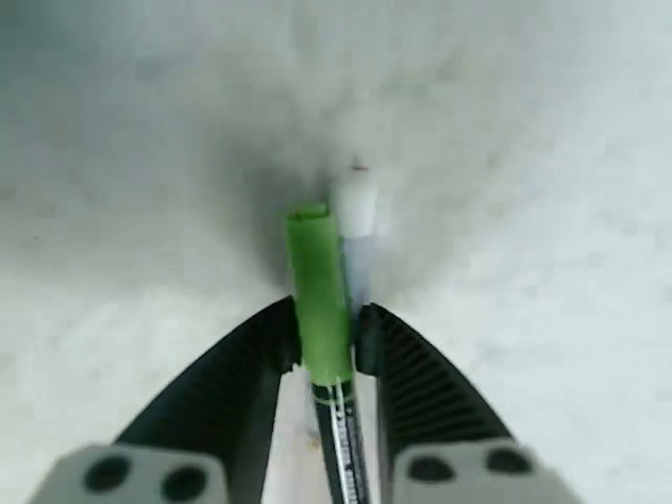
**Question:** camera to the white-capped pen seen at [355, 205] distance pls
Give it in metres.
**Answer:** ~0.129 m

**Question:** Give the depth of pixel [366, 137] relative to the camera. Give it in metres.
**Answer:** ~0.119 m

**Question:** Estimate the distance from the camera to pixel [133, 135]. Give it in metres.
**Answer:** ~0.121 m

**Question:** Camera-to-pixel [555, 337] range in metres?
**Answer:** ~0.149 m

